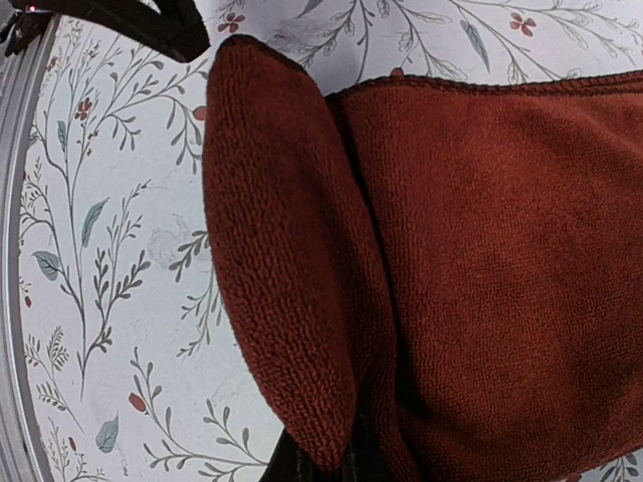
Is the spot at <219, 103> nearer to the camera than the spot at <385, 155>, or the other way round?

the spot at <219, 103>

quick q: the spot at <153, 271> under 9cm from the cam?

no

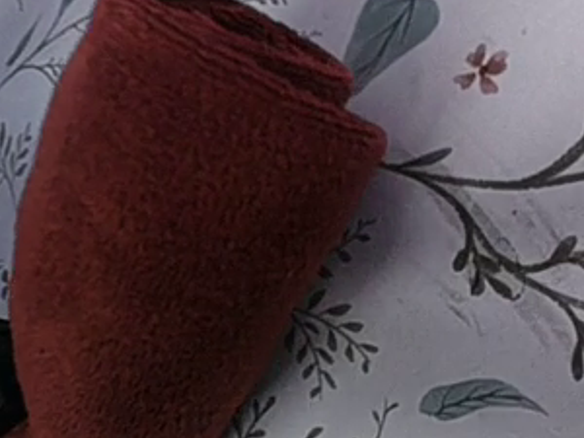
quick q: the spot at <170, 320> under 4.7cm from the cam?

no

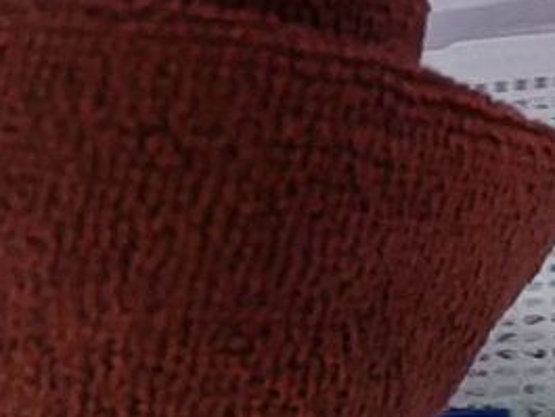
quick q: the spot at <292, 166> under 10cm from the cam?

yes

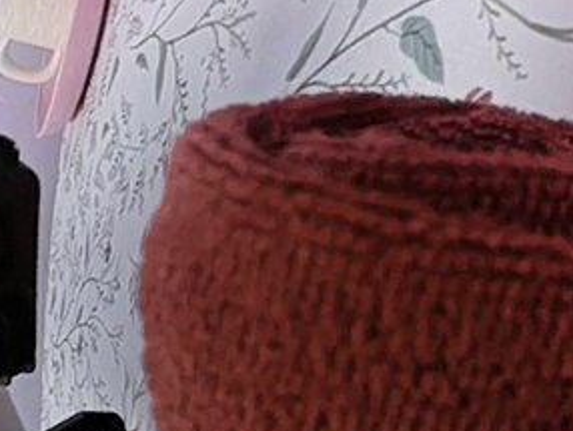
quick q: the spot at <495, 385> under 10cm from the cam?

yes

